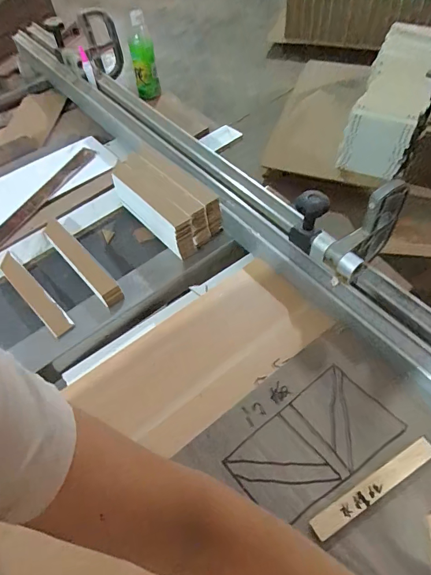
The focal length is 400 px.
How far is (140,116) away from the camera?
0.950 metres

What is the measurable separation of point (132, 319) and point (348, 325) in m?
0.356

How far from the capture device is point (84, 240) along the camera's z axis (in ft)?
2.661

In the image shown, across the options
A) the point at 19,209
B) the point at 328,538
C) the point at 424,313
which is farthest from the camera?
the point at 19,209

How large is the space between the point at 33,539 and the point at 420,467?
464mm

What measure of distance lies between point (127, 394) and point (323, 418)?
10.66 inches

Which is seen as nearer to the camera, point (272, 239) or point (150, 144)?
point (272, 239)

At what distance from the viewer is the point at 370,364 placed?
574 millimetres

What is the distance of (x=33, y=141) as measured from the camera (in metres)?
1.021

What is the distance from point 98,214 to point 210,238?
0.853 feet

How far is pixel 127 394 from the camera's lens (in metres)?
0.567

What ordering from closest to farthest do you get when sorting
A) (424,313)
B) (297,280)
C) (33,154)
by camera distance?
(424,313) → (297,280) → (33,154)

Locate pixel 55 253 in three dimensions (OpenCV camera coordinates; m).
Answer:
(-0.314, -0.066, 0.788)

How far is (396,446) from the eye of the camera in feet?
1.671

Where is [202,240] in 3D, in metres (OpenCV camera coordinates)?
(-0.024, -0.088, 0.749)

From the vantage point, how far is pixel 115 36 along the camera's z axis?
0.977 m

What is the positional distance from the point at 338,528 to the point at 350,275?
1.075 feet

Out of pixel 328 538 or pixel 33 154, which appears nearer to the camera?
pixel 328 538

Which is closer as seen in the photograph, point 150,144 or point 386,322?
point 386,322

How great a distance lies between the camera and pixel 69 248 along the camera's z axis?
2.561 ft

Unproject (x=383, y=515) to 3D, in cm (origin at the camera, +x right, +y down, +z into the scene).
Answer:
(19.7, 26.9, 47.4)

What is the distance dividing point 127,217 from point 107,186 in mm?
109

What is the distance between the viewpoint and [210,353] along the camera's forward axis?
0.612 meters
